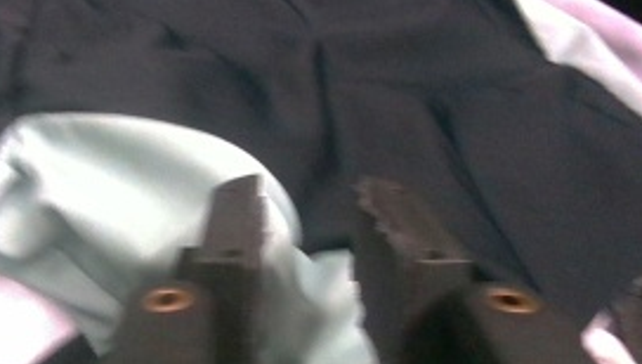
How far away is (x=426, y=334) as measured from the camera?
78mm

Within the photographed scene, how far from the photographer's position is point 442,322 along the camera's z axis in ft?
0.253

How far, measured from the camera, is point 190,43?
9.28 inches

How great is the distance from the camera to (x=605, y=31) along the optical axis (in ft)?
1.334

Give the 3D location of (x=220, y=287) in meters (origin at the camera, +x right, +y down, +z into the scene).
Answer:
(-0.015, 0.016, 0.075)

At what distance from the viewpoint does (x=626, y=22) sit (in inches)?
16.44

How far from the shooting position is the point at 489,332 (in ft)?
0.218

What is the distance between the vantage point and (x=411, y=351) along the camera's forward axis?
0.078 m

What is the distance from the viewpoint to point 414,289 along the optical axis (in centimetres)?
7.7

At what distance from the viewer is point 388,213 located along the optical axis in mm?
94
